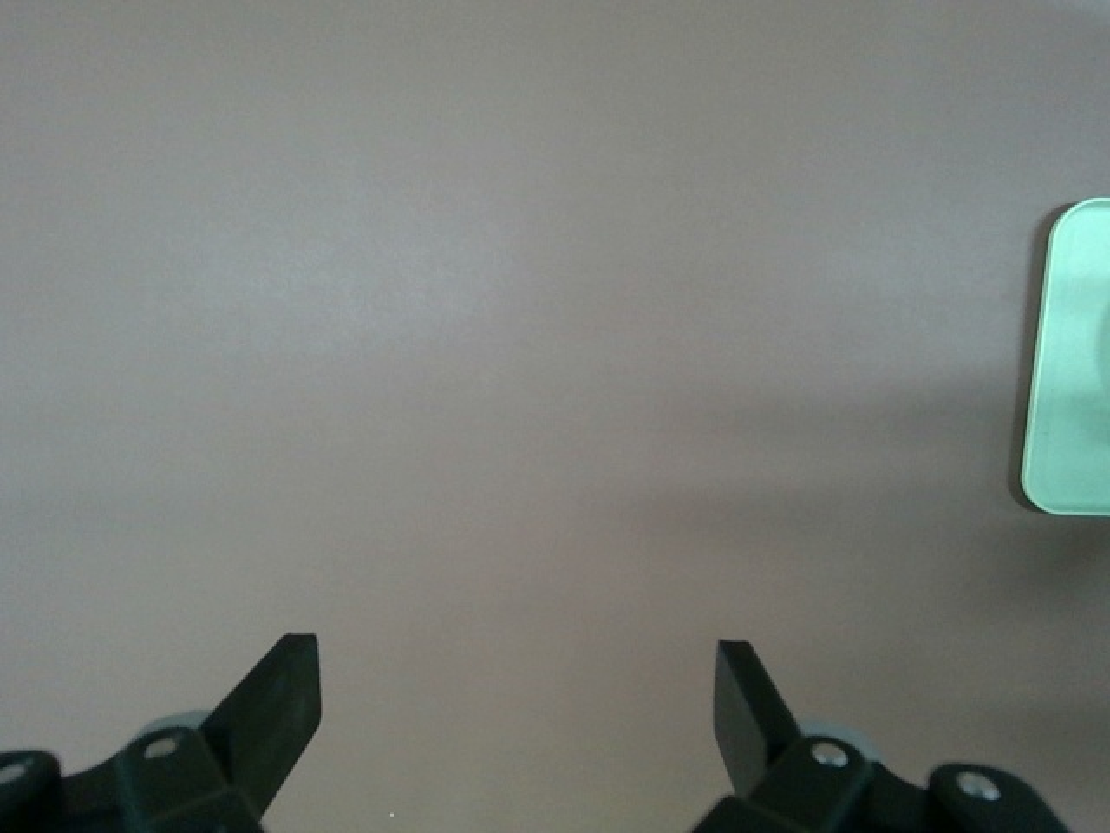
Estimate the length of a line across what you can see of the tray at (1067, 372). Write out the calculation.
True size: about 26.0 cm
Edges: (1064, 210), (1064, 516)
Size in the image = 516 - 210 = 306 px
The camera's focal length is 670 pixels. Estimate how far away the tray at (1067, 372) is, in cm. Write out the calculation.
Depth = focal length * true size / size in the image = 670 * 26.0 / 306 = 56.9 cm
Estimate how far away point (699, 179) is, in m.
0.56
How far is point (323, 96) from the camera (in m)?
0.56
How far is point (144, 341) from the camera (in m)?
0.59
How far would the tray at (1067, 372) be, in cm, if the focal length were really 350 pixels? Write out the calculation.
Depth = focal length * true size / size in the image = 350 * 26.0 / 306 = 29.7 cm
